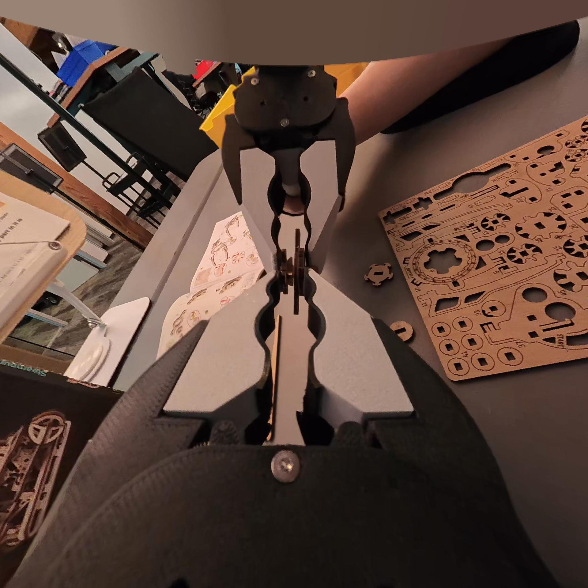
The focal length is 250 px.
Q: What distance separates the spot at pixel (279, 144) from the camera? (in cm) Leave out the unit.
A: 18.3
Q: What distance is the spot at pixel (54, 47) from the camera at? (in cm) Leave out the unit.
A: 471.8
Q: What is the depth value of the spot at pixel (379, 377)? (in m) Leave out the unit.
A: 0.072
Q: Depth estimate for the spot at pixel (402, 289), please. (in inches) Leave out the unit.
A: 7.4
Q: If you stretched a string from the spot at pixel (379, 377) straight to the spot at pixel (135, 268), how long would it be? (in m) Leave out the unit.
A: 0.609
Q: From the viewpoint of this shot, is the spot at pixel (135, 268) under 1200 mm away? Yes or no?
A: Yes.
